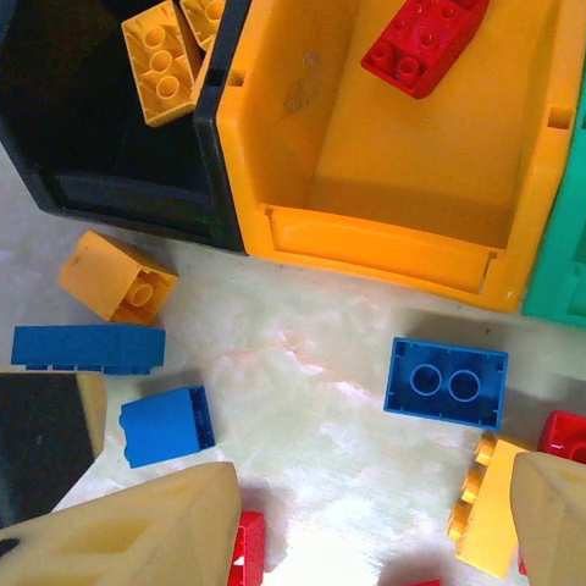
### Suppose the gripper grabbed at its current spot and missed the yellow brick at (108, 274); from the camera's view, was the miss to the right or left of the yellow brick at (108, 274)? Format: JSON
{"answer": "right"}

### Pushing the black container at (53, 88) from its left side in the image, would it travel toward the edge or the middle of the photo? Format: JSON
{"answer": "the middle"}

